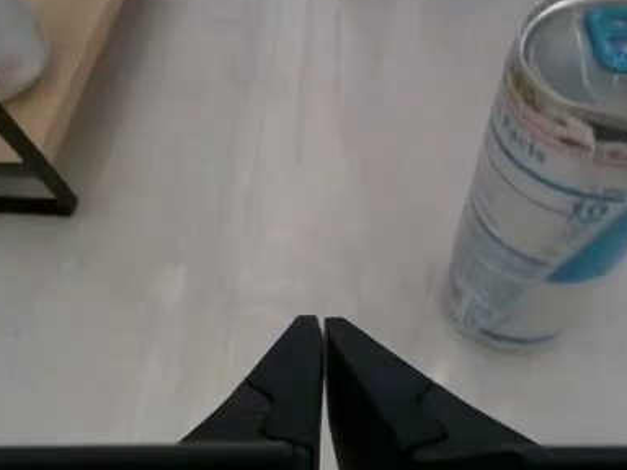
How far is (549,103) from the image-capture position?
0.14m

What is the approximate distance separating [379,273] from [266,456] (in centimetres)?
23.0

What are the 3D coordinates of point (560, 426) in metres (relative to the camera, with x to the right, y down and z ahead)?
(0.100, 0.078, 0.221)

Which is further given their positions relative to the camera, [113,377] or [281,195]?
[281,195]

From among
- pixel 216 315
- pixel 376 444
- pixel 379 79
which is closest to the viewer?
pixel 376 444

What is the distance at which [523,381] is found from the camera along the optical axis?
0.23 metres

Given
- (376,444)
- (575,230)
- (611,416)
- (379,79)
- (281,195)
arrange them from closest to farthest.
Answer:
1. (376,444)
2. (575,230)
3. (611,416)
4. (281,195)
5. (379,79)

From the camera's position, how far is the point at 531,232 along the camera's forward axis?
17.1cm

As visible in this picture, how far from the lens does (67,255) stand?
277 millimetres

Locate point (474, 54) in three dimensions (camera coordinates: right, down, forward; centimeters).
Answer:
(9.6, -10.9, 33.0)

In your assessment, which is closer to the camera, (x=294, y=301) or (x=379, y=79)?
(x=294, y=301)

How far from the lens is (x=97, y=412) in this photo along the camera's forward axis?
0.24m

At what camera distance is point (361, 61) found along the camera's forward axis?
0.34 meters

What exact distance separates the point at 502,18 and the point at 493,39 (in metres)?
0.02

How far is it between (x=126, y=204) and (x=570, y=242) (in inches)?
8.75

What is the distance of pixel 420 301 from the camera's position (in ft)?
0.83

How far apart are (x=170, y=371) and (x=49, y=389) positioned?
0.06 m

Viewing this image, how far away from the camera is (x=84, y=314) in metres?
0.26

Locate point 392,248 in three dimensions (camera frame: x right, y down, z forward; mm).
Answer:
(39, 7, 269)

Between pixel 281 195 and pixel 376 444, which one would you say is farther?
pixel 281 195

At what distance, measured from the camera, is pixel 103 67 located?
351 mm

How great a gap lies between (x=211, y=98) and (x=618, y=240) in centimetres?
24.1

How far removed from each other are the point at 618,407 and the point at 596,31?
15.4 cm
